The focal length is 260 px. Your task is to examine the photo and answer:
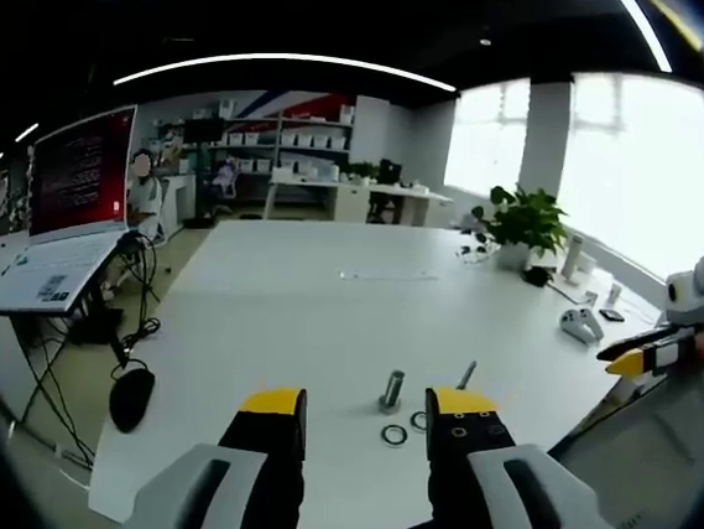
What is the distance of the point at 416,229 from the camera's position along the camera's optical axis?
4.413 feet

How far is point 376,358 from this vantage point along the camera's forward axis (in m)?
0.425

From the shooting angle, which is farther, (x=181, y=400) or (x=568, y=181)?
(x=568, y=181)

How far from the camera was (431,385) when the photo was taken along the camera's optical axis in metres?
0.372

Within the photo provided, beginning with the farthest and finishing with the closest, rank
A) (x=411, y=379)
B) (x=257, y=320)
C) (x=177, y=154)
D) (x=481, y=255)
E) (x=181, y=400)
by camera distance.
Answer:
(x=177, y=154)
(x=481, y=255)
(x=257, y=320)
(x=411, y=379)
(x=181, y=400)

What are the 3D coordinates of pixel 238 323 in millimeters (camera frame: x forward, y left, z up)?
(461, 219, -112)

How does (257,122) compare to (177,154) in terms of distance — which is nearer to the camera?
(177,154)

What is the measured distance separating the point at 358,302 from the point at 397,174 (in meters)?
3.577

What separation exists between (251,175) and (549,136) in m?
4.881

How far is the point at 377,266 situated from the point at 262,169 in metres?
4.649

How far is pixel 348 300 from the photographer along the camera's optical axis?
0.594 metres

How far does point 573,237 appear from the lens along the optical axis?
0.910 metres

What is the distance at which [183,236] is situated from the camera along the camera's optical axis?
3081 millimetres

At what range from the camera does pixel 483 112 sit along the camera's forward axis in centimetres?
324.2

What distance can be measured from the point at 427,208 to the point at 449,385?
128.51 inches

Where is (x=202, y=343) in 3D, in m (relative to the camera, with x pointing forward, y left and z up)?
(0.391, 0.264, -0.136)

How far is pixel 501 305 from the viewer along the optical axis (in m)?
0.652

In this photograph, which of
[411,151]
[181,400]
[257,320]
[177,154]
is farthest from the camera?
[411,151]

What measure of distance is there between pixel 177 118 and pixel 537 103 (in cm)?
608.8

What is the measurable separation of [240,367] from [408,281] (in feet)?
1.669

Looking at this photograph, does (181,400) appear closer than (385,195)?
Yes

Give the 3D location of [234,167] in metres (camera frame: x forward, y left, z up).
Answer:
(4.194, 2.137, 1.760)

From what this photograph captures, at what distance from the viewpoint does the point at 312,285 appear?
2.112ft
